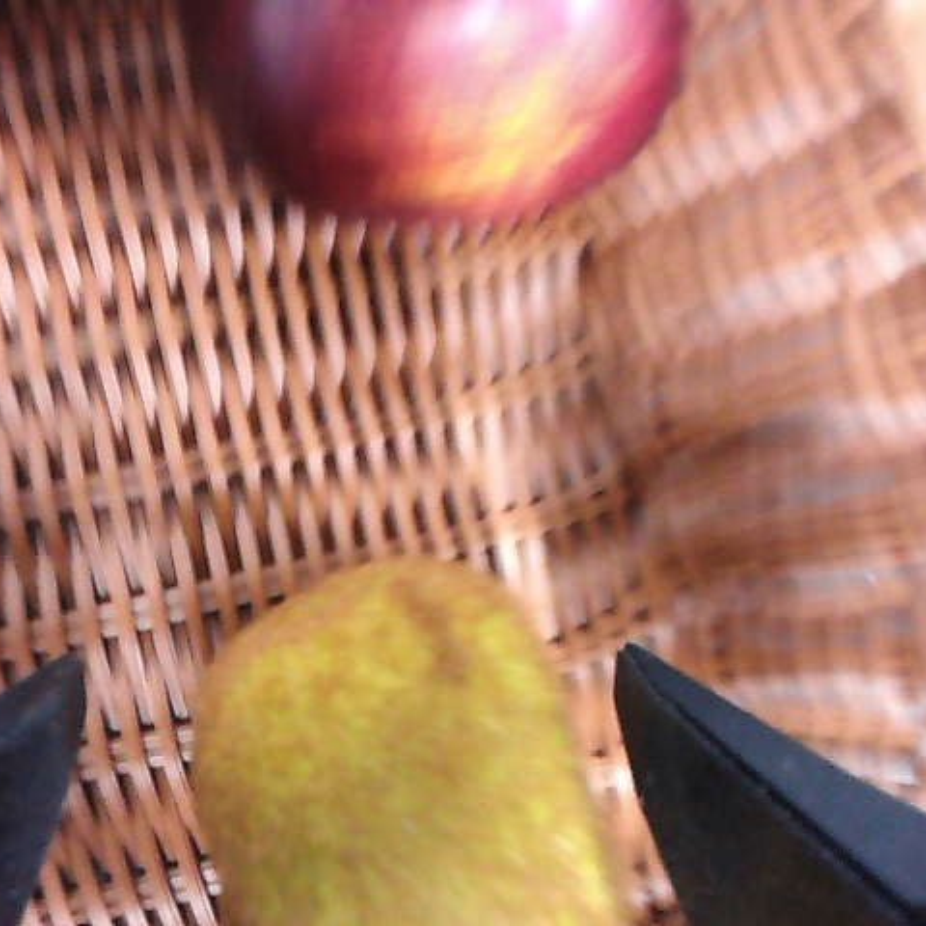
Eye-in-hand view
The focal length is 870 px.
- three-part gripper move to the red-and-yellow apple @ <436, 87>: 9 mm right; 76 mm up; 6 mm forward.
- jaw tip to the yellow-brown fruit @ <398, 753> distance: 25 mm.
